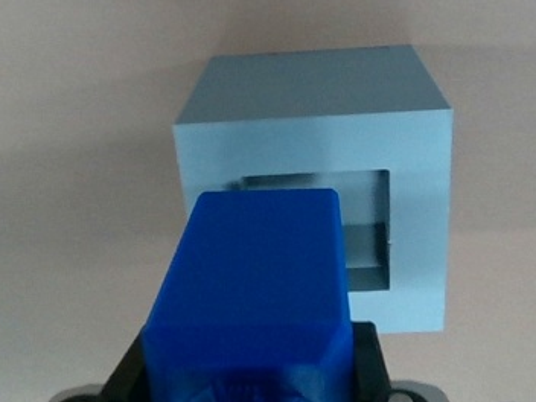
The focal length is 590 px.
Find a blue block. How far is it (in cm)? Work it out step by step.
Position in the image: (247, 331)
Edge pixels: (143, 347), (350, 341)
Size in the image = sqrt((350 - 143)^2 + (347 - 341)^2) = 207 px
True size: about 4.5 cm
Distance from the camera = focal length * true size / size in the image = 590 * 4.5 / 207 = 12.8 cm
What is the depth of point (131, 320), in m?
0.325
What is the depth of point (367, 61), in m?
0.243
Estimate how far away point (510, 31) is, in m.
0.260
